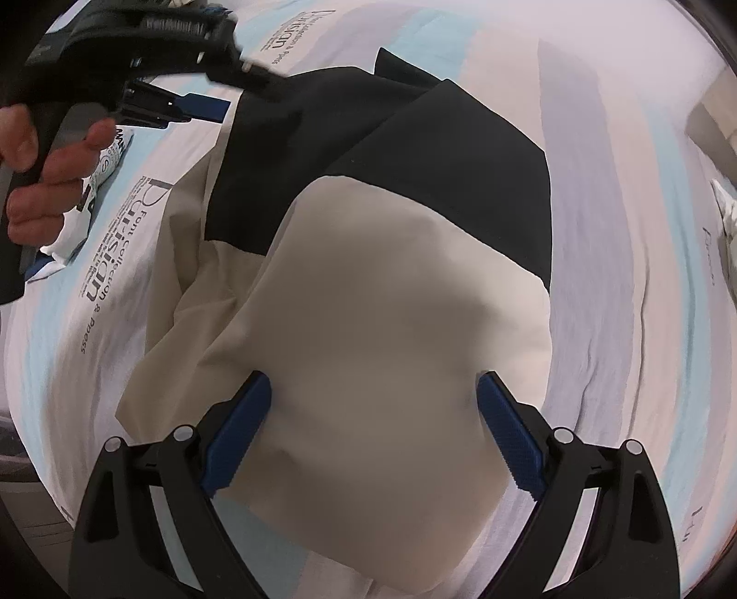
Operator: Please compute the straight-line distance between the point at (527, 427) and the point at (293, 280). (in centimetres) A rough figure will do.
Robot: 10 centimetres
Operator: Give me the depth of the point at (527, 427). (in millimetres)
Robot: 74 millimetres
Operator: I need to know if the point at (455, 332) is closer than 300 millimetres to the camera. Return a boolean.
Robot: true
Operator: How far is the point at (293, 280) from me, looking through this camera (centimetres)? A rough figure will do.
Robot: 11 centimetres
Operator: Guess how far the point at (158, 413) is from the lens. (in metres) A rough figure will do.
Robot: 0.12 metres
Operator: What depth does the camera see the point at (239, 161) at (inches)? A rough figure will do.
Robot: 6 inches
